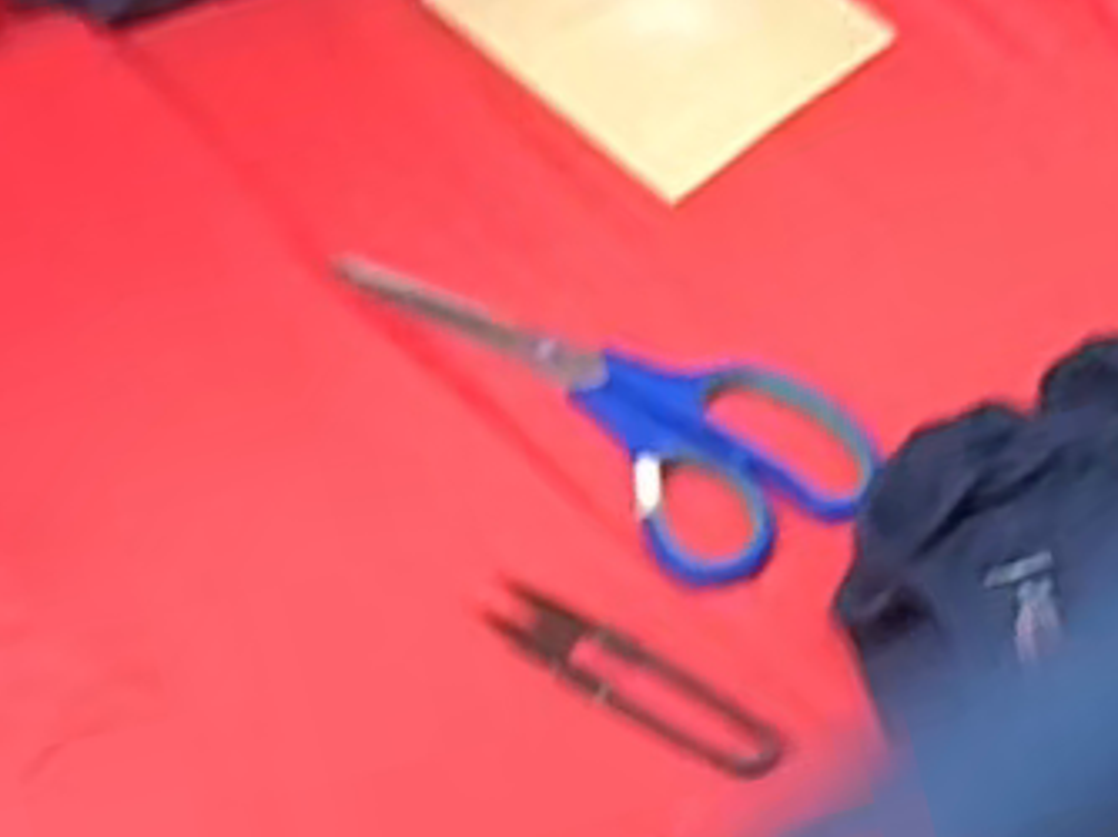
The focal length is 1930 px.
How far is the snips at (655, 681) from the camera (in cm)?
55.8
